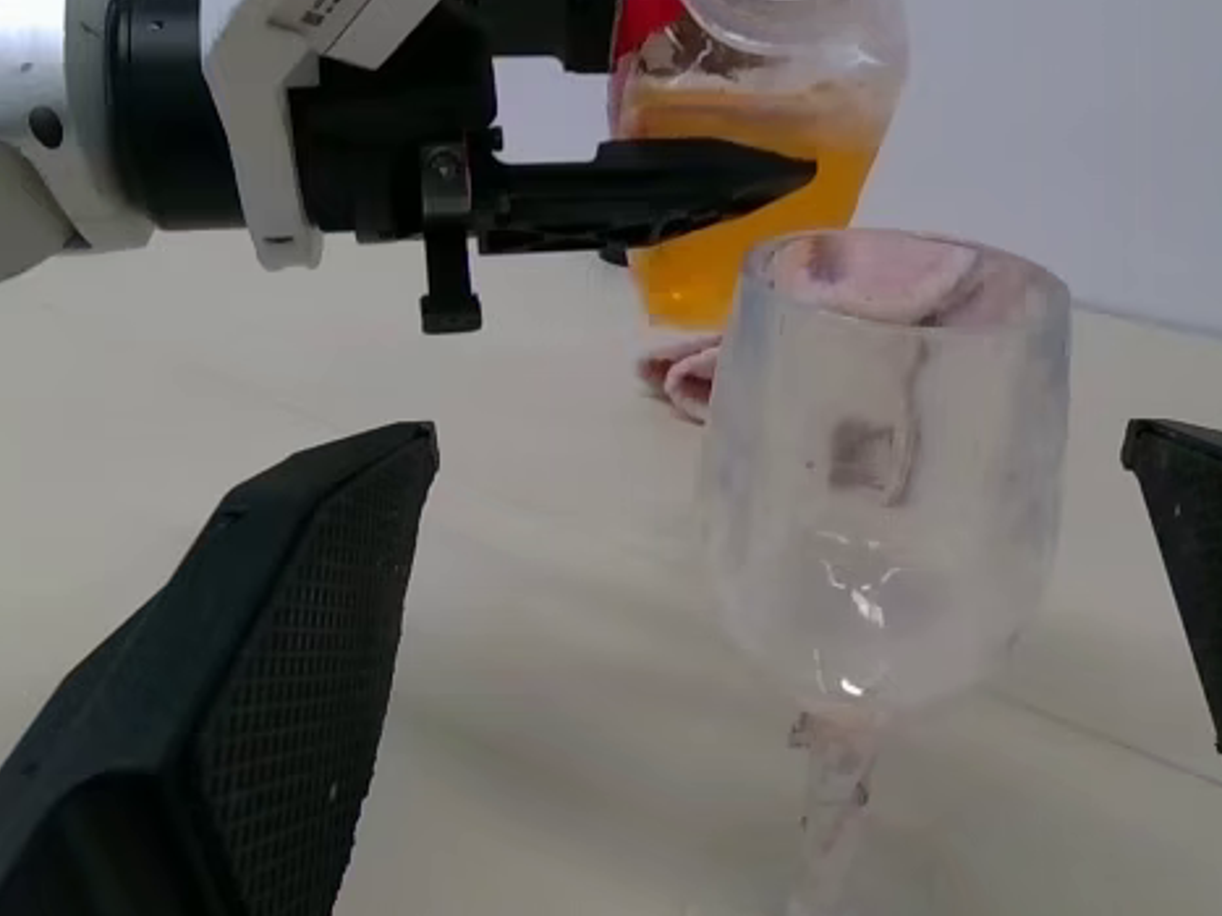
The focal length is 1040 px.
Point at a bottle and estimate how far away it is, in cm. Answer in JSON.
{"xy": [757, 22], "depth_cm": 21.3}
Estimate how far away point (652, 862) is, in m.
0.270
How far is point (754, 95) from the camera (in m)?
0.221
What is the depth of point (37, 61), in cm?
18.0
